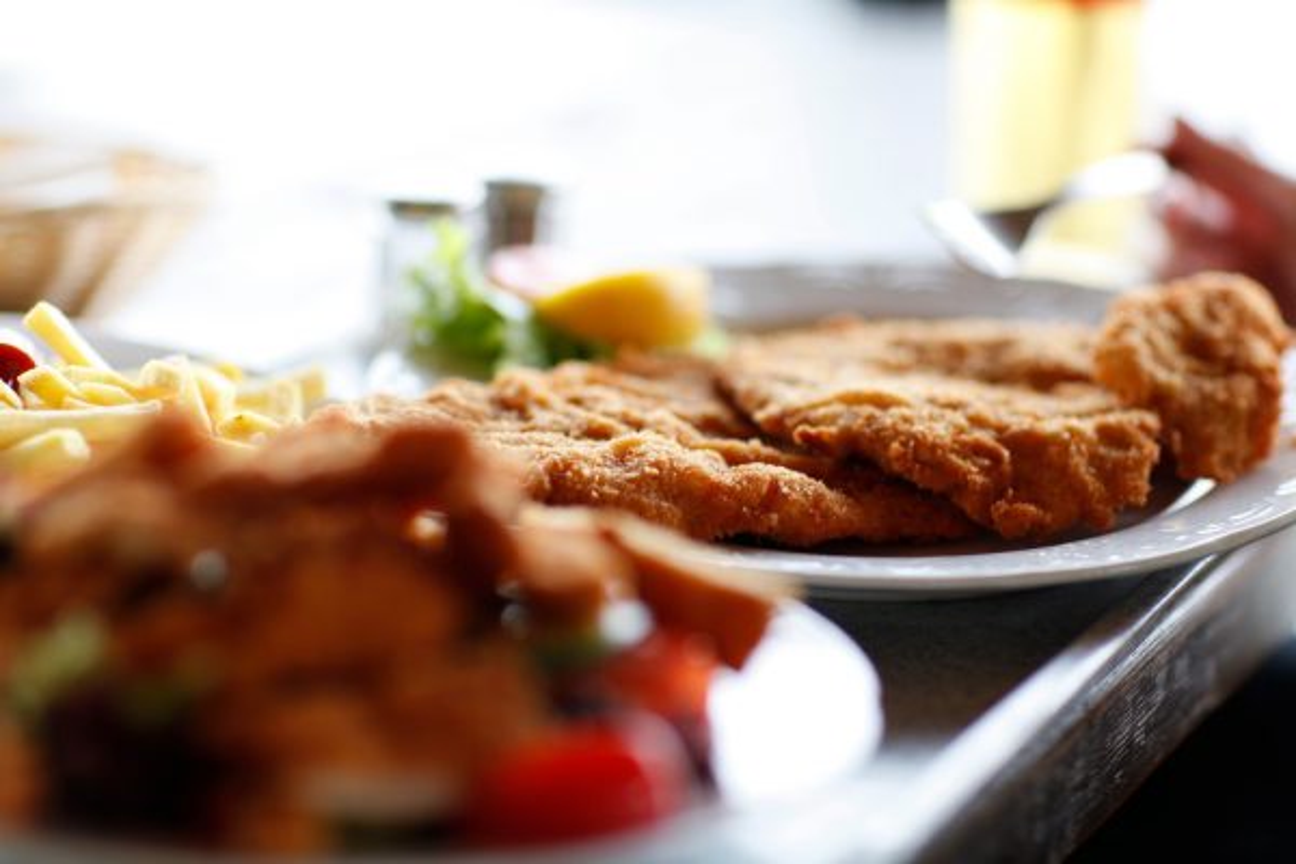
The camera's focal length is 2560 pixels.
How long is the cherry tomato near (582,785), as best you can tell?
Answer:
about 1.5 inches
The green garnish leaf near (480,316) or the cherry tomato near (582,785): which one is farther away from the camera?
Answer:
the green garnish leaf
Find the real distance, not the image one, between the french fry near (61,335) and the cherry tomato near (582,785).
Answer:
about 10.2 inches
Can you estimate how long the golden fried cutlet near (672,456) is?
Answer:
about 6.3 inches
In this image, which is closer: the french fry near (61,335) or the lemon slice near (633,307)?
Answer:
the french fry
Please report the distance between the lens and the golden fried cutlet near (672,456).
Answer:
about 24.1 inches
